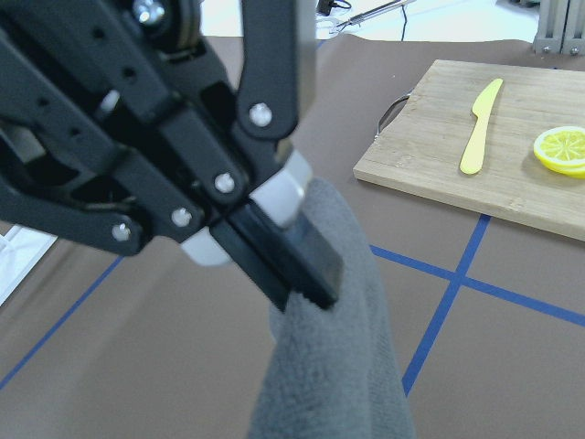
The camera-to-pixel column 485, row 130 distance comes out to 48.8 centimetres.
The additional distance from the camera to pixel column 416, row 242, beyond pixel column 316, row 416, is 34.2 centimetres.
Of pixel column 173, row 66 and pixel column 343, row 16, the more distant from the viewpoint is pixel column 343, row 16.
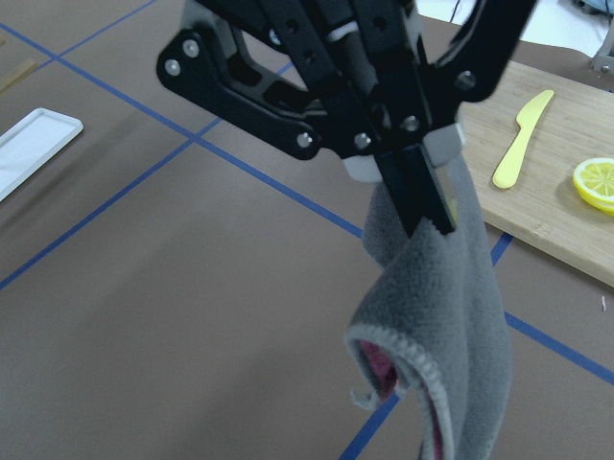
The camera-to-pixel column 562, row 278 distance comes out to 40.0 centimetres.
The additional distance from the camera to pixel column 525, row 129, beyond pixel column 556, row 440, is 16.9 centimetres.
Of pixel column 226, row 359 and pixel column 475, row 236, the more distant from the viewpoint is pixel column 226, row 359.
